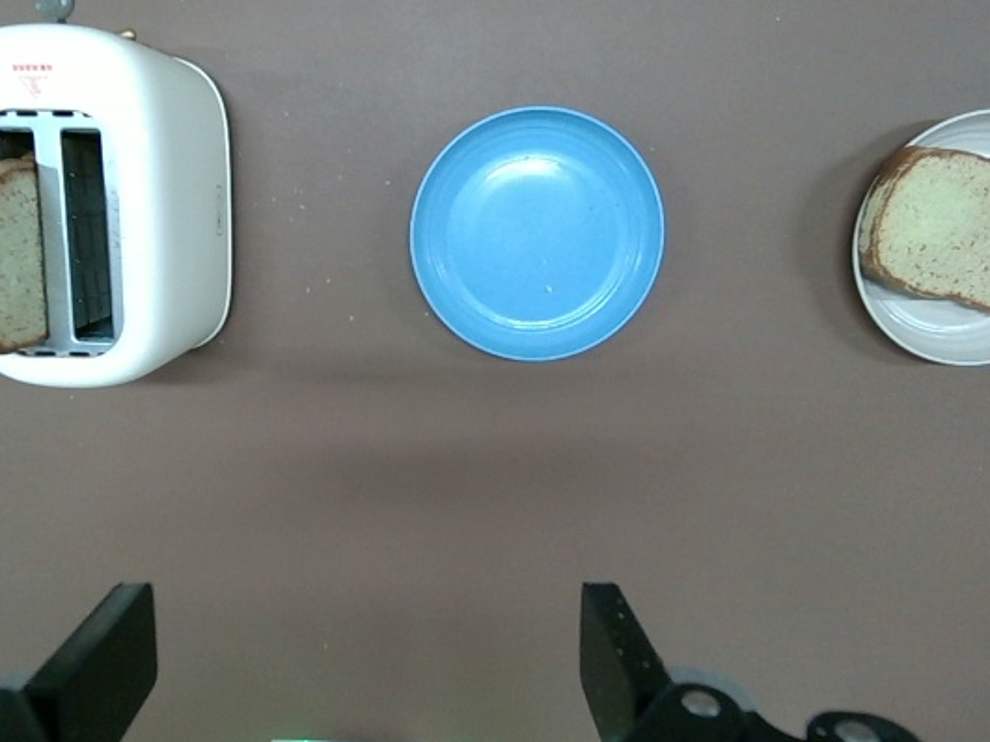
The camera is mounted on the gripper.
1. If the gripper moves 20 centimetres in the direction it points, is it still short of the white toaster, or not?
(A) No
(B) Yes
B
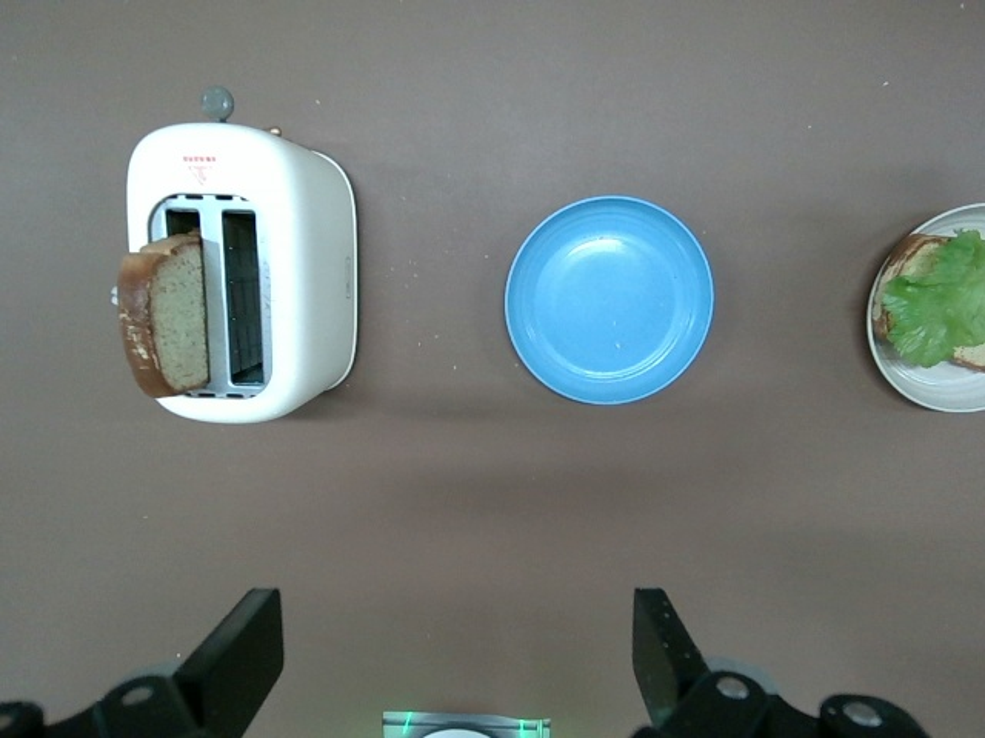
2. If the gripper moves 70 centimetres in the direction it points, is it still short of the toaster, or not?
(A) Yes
(B) No
B
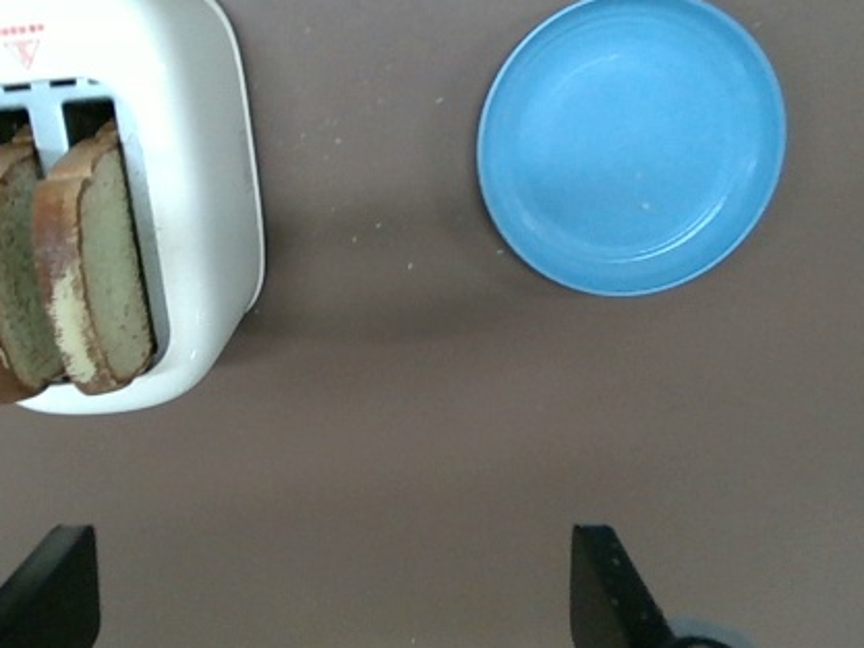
3. If the gripper moves 64 centimetres in the direction it points, is it still short of the blue plate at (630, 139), or not?
(A) Yes
(B) No
B
